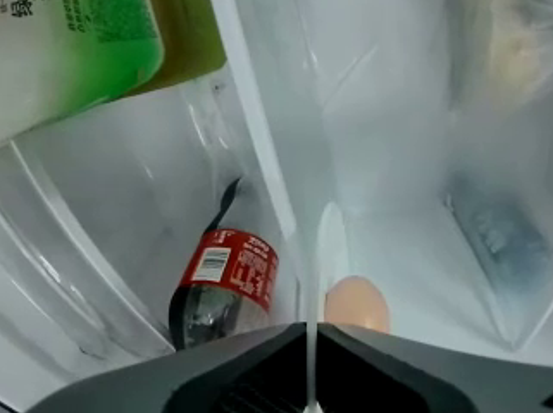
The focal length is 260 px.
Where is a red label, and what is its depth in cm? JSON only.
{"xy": [235, 260], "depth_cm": 25.7}
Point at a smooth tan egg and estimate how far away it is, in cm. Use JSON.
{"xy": [357, 303], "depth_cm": 14.3}
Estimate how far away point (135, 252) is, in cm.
37.7
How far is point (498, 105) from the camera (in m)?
0.267
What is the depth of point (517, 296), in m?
0.251
